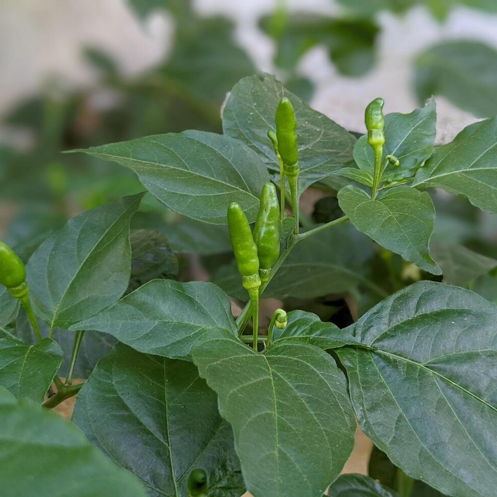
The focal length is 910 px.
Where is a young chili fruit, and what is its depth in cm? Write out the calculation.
Position in the image: (268, 231)
Edge pixels: (267, 281), (268, 181)
Apparent size = sqrt((268 - 267)^2 + (281 - 181)^2) = 100 px
Real size ≈ 2.8 cm
Distance = focal length * real size / apparent size = 910 * 2.8 / 100 = 25.5 cm
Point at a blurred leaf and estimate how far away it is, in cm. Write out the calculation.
Position in the image: (310, 129)
Edge pixels: (231, 95), (347, 164)
Apparent size = sqrt((347 - 231)^2 + (164 - 95)^2) = 135 px
Real size ≈ 4.6 cm
Distance = focal length * real size / apparent size = 910 * 4.6 / 135 = 31.0 cm
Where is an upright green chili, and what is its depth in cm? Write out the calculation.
Position in the image: (246, 257)
Edge pixels: (235, 202), (256, 349)
Apparent size = sqrt((256 - 235)^2 + (349 - 202)^2) = 148 px
Real size ≈ 4.1 cm
Distance = focal length * real size / apparent size = 910 * 4.1 / 148 = 25.2 cm
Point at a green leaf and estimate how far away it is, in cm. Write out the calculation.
Position in the image: (192, 172)
Edge pixels: (77, 151), (260, 188)
Apparent size = sqrt((260 - 77)^2 + (188 - 151)^2) = 187 px
Real size ≈ 5.7 cm
Distance = focal length * real size / apparent size = 910 * 5.7 / 187 = 27.7 cm
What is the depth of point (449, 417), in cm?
25.6
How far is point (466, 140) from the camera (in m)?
0.29
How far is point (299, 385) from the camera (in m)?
0.24
